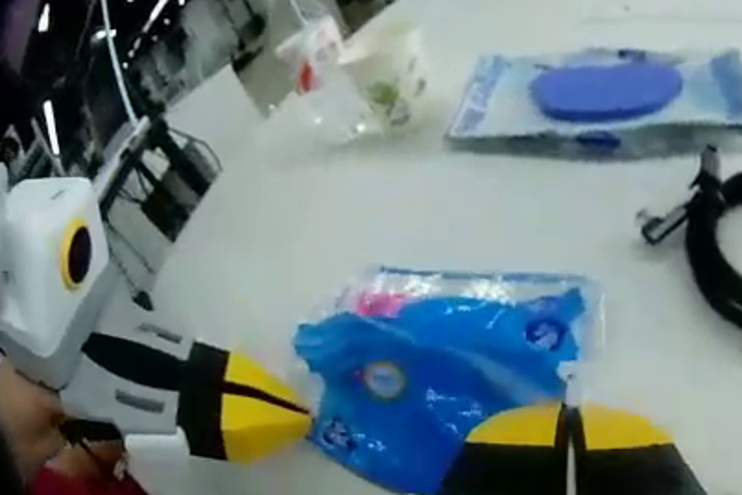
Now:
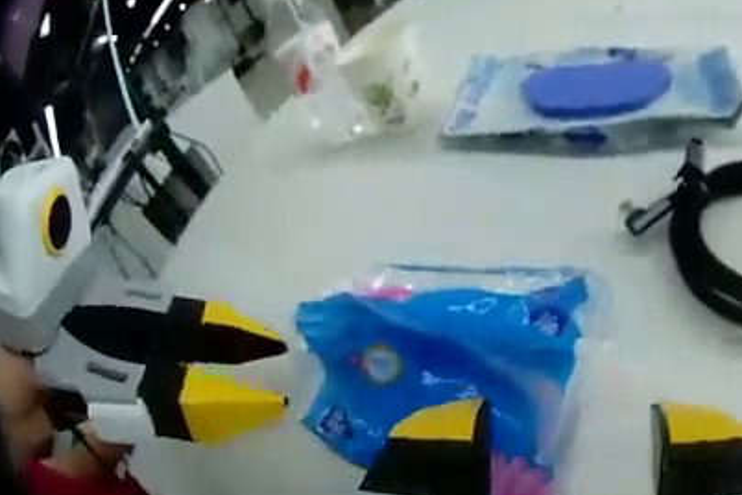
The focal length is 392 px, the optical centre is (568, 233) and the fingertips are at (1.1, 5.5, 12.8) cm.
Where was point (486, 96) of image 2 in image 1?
[494, 97]
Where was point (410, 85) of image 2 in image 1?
[416, 84]
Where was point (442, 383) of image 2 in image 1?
[444, 400]
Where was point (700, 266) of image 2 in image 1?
[718, 277]
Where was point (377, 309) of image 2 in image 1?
[381, 325]
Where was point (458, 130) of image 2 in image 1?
[465, 131]
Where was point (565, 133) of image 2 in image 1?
[577, 137]
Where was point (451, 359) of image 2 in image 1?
[454, 376]
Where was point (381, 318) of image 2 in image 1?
[385, 335]
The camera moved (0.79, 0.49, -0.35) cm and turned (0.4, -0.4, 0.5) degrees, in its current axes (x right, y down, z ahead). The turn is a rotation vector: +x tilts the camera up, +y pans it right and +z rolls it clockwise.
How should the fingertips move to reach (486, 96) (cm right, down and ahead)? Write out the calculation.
In image 1: (494, 97)
Lens distortion: small
Without the rotation = (494, 97) rotated by (-0.4, 0.4, -0.5) degrees = (496, 101)
Parallax in x = 496 - 486 = 10 px
Pixels from centre = 496 - 568 = -72 px
Depth = (focal length * move right - pixels from centre * move ahead) / parallax = (392 * 0.79 - (-72) * (-0.35)) / 10 = (309.68 - 25.2) / 10 = 284.48 / 10 = 28.4 cm
Right of the camera: about -6.4 cm
Down from the camera: about -10.5 cm
Offset = (right, down, depth) - fingertips = (-6.4, -10.5, 28.4) - (1.1, 5.5, 12.8) = (-7.5, -16.0, 15.6) cm
Is that point where the fingertips would close? no
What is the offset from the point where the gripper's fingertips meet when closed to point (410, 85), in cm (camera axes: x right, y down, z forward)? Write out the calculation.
In image 1: (416, 84)
Lens distortion: too large to triangulate
Depth: about 27.3 cm
Right of the camera: about -12.3 cm
Down from the camera: about -11.5 cm
Offset = (right, down, depth) - fingertips = (-12.3, -11.5, 27.3) - (1.1, 5.5, 12.8) = (-13.4, -17.0, 14.5) cm
Is that point where the fingertips would close? no
